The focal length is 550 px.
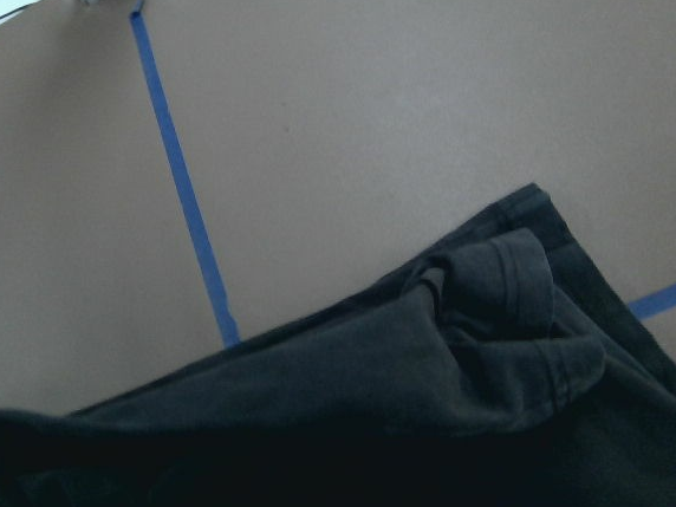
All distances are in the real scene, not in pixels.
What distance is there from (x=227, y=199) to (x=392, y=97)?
0.399 ft

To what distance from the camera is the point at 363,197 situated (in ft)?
1.045

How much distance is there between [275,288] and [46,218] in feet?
0.549

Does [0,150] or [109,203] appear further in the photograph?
[0,150]

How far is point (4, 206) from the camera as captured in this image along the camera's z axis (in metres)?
0.362

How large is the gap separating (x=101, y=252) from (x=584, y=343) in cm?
27.4

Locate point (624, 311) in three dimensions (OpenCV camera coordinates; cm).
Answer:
(13.7, 2.8, 26.4)

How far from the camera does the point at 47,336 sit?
316 millimetres

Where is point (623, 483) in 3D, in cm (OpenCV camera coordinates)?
(11.8, 9.6, 22.8)

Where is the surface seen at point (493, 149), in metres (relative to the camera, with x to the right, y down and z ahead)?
(0.090, -0.060, 0.318)

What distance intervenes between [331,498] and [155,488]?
82mm

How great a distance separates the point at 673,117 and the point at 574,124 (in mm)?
52

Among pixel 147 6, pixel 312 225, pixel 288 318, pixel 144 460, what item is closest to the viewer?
pixel 144 460

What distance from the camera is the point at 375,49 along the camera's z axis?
364mm

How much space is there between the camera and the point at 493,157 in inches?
12.43

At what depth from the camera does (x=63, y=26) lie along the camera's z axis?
0.425 metres

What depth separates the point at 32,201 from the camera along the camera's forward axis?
1.180ft

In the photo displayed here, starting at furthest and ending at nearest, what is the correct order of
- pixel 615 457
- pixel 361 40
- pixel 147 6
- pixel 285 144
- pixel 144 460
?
pixel 147 6 → pixel 361 40 → pixel 285 144 → pixel 144 460 → pixel 615 457

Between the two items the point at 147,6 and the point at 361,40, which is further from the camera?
the point at 147,6

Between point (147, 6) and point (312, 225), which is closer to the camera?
point (312, 225)

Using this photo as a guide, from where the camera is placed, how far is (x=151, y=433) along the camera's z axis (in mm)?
255

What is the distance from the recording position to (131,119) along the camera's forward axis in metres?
0.374

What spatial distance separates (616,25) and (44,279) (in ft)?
1.261
